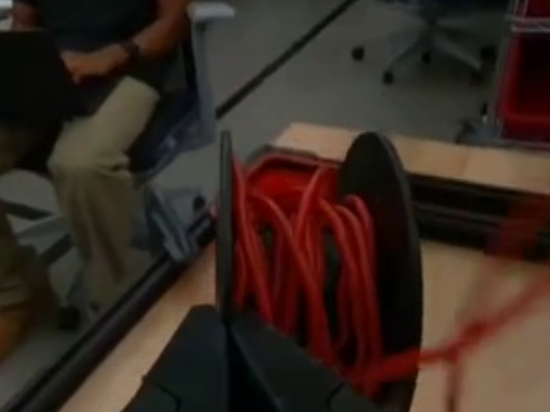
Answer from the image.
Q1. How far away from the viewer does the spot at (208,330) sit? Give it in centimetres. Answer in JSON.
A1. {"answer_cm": 9}

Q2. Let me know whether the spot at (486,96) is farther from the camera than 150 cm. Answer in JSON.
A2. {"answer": true}

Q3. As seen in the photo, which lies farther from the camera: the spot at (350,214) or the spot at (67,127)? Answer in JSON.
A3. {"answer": "spot at (67,127)"}

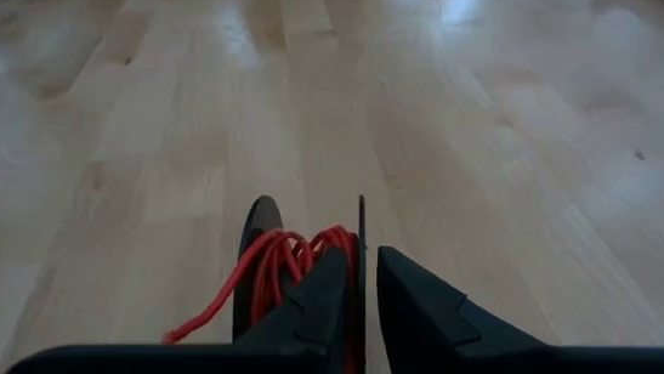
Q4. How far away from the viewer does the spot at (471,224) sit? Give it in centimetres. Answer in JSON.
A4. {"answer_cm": 19}

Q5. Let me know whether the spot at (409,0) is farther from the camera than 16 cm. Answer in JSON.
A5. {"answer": true}

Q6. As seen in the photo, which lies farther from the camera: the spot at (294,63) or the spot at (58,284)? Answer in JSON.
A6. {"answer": "spot at (294,63)"}

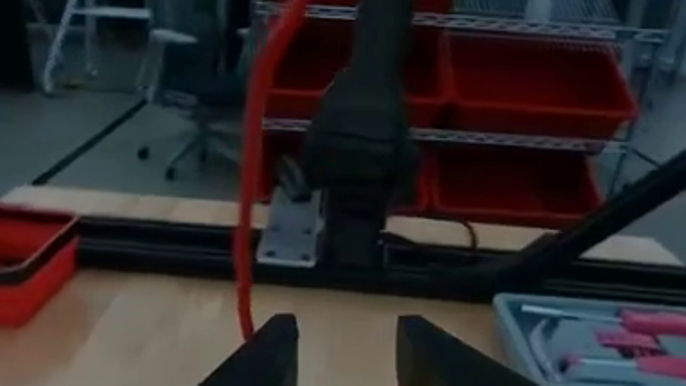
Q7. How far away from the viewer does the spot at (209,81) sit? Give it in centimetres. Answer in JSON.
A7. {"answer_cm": 298}

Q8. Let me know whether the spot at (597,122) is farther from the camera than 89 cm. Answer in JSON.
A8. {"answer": true}

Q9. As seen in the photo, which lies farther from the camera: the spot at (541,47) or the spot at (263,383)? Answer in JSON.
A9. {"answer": "spot at (541,47)"}

